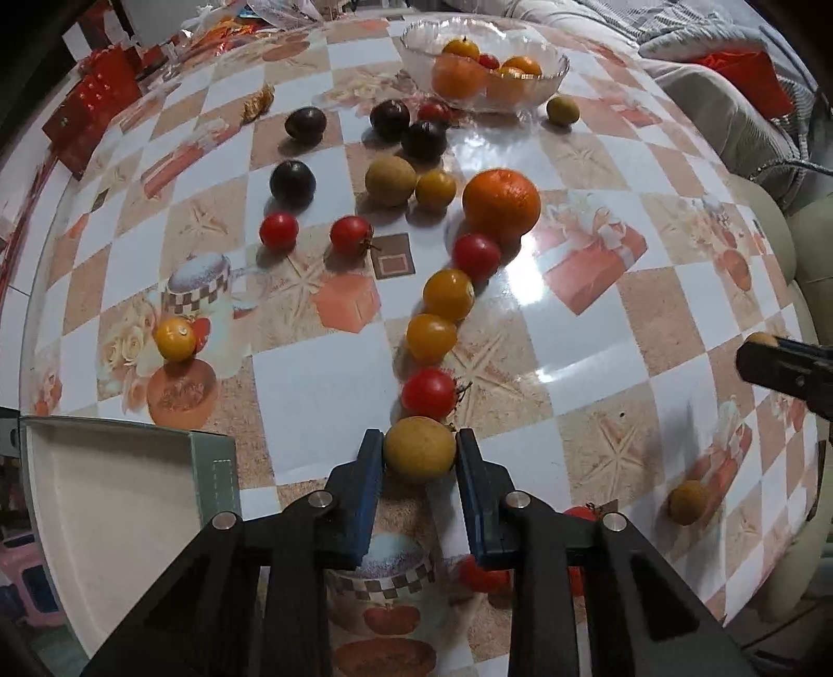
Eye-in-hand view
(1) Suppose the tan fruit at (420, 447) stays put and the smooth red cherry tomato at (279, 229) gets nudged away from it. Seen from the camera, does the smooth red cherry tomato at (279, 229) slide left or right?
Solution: Left.
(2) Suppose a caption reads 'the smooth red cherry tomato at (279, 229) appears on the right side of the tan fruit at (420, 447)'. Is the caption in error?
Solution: Yes.
